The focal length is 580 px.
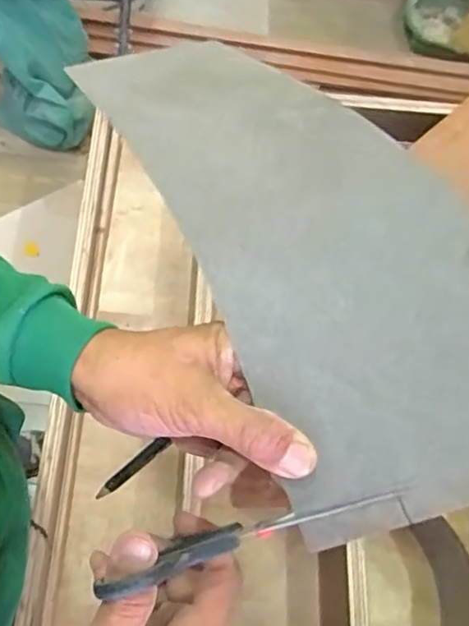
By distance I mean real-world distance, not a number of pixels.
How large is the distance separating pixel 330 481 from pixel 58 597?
0.930m

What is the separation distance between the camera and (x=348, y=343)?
0.334 meters

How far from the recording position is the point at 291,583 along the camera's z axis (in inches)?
43.51

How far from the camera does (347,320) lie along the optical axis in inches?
13.38

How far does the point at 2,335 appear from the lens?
32.7cm

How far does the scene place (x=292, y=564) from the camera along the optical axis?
1111mm

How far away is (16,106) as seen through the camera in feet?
5.447

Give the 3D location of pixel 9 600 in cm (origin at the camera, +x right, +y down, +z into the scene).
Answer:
(-16.4, 20.9, 38.2)

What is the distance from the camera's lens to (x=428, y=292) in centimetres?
35.8

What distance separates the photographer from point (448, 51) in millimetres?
2094

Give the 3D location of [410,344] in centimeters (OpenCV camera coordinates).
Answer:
(8.8, 1.9, 33.7)

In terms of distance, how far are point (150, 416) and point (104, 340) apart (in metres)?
0.053

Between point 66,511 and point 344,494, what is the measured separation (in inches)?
37.30

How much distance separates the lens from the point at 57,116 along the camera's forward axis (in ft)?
5.354

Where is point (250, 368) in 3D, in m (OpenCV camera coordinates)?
(0.004, 0.032, 0.328)

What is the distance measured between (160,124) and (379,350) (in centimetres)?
27.2
